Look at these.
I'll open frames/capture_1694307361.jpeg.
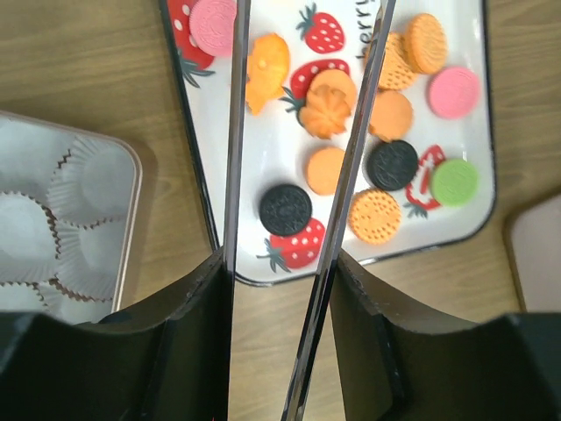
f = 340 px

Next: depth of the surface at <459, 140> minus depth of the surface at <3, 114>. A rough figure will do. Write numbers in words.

Ten centimetres.

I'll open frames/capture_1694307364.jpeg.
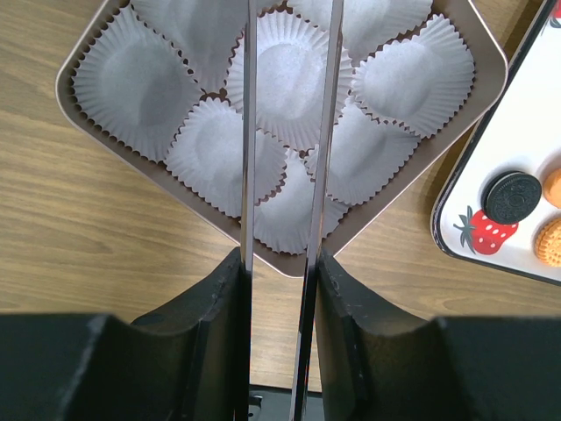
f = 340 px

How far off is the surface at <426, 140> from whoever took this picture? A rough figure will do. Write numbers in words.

Twenty-three centimetres.

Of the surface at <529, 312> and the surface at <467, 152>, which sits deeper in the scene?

The surface at <529, 312>.

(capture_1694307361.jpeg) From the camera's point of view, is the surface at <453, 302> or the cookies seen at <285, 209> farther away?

The surface at <453, 302>.

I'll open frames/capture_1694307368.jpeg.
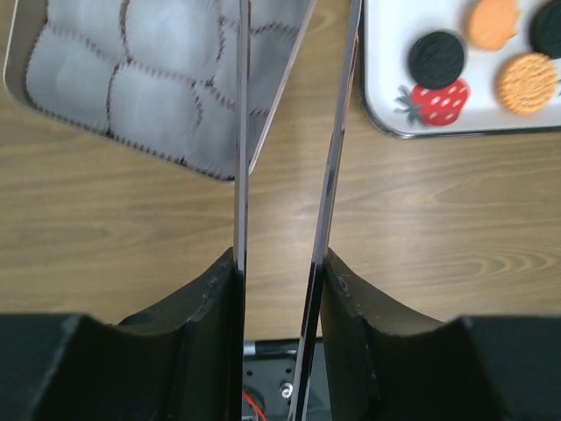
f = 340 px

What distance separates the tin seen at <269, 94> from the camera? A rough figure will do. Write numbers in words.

Twenty-six centimetres.

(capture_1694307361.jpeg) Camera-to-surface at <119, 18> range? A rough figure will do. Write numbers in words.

Twenty-six centimetres.

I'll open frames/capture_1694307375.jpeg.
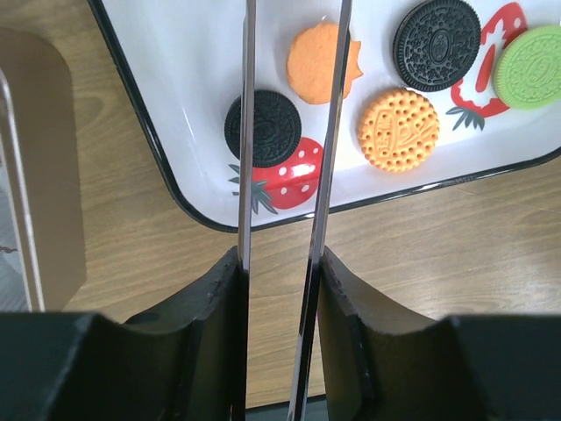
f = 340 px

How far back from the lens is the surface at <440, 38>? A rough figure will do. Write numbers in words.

Eighteen centimetres.

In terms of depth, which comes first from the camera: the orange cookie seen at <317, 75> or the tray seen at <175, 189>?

The orange cookie.

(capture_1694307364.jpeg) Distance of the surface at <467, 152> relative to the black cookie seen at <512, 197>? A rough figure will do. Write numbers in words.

Six centimetres.

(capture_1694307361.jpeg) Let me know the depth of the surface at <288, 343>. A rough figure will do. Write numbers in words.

Thirty-three centimetres.

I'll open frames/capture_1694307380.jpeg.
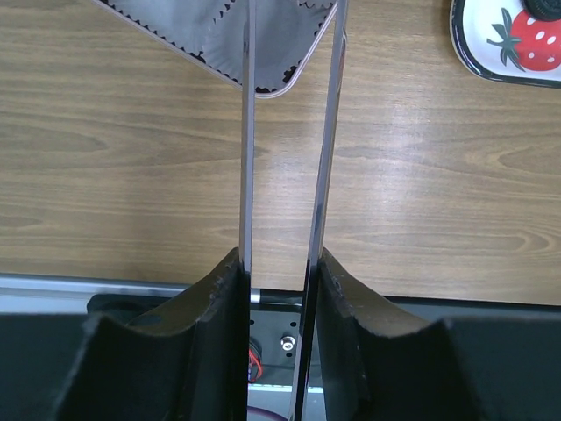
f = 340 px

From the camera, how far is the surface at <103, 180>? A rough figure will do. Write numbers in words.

Twenty-seven centimetres.

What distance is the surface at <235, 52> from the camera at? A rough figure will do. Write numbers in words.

Twenty-one centimetres.

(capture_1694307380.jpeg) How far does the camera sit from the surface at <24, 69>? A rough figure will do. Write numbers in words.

Twenty-four centimetres.

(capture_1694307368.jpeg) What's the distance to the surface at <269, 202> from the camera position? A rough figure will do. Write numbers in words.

Thirty-two centimetres.

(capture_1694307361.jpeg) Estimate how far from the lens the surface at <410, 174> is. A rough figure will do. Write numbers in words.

Thirty-one centimetres.

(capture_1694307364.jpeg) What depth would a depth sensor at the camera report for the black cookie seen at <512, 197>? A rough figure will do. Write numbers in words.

Twenty-eight centimetres.

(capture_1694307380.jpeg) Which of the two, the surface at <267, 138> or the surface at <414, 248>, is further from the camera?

The surface at <414, 248>.

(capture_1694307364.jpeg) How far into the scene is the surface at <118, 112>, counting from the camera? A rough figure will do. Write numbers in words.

Nineteen centimetres.

